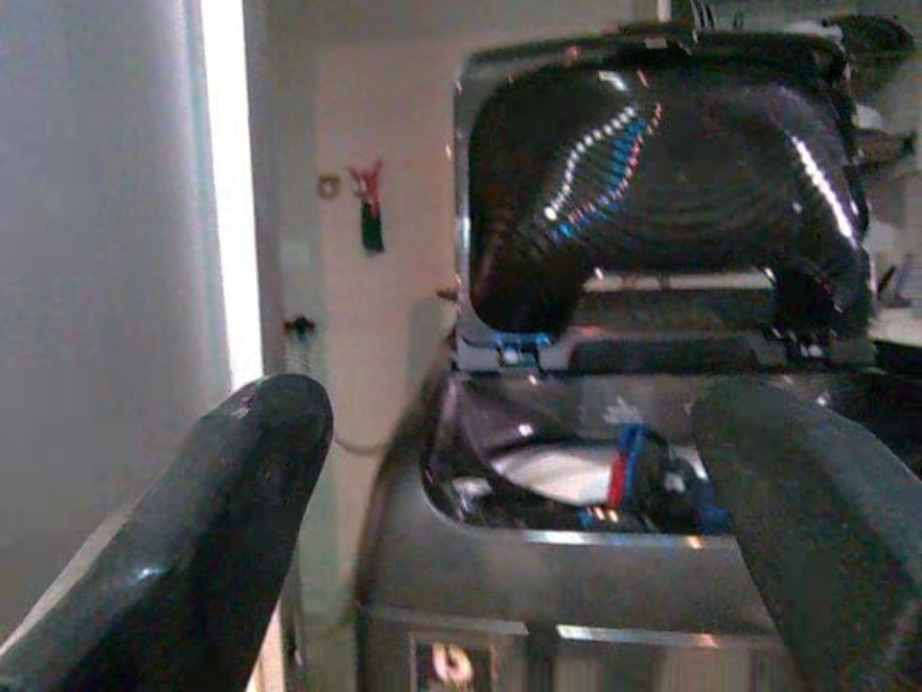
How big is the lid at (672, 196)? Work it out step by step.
True size ~ 43.9 cm
Opposite edges: (456, 204), (862, 190)
Size in the image = sqrt((862 - 456)**2 + (204 - 190)**2) = 406 px
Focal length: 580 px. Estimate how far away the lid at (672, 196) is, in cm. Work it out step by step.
Depth = focal length * true size / size in the image = 580 * 43.9 / 406 = 62.7 cm
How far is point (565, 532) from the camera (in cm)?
31.7
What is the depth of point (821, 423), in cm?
7.5
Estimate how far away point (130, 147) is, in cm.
22.7
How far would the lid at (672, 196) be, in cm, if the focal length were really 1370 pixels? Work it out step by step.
Depth = focal length * true size / size in the image = 1370 * 43.9 / 406 = 148.1 cm
